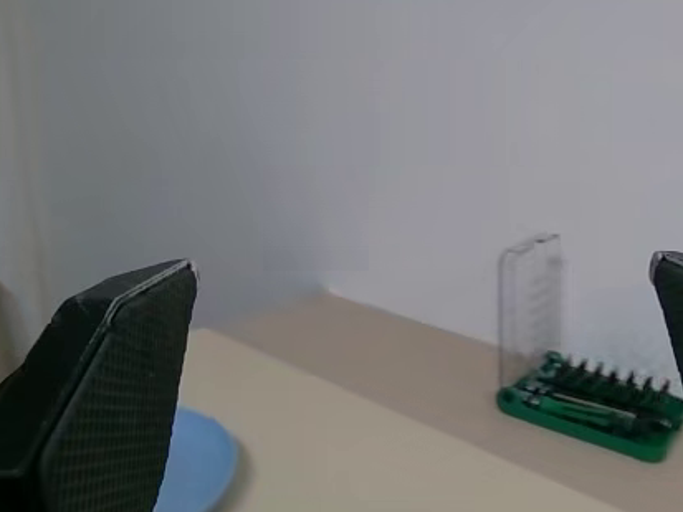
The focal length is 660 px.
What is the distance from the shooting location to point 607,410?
55.7 cm

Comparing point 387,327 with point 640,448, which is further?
point 387,327

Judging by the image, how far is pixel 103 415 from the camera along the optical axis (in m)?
0.07

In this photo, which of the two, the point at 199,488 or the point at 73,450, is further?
the point at 199,488

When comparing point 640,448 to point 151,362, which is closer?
point 151,362

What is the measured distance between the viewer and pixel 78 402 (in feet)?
0.21

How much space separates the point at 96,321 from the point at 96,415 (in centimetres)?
1.0

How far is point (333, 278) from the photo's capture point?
0.88 meters

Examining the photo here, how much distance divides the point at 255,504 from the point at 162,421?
0.43 m

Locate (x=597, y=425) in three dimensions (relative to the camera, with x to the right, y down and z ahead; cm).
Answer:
(21.8, 14.4, 54.9)

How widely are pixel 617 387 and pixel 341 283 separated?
0.39 meters

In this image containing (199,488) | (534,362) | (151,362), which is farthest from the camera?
(534,362)

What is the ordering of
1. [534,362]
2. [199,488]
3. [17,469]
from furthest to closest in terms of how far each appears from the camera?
[534,362] > [199,488] > [17,469]

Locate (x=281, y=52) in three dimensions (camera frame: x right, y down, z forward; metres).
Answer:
(-0.077, -0.267, 0.848)

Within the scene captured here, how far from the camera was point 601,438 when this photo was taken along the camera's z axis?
1.774ft

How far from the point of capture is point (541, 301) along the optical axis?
0.66m

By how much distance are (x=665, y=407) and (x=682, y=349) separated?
53.5cm

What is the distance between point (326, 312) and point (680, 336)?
2.511 ft

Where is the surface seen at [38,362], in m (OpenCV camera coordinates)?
(-0.031, 0.011, 0.068)

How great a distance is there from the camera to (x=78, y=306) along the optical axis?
0.247 feet

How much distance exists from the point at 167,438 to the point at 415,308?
72.4 cm

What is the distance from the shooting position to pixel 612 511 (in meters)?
0.46

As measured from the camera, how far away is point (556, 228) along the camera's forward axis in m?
0.65
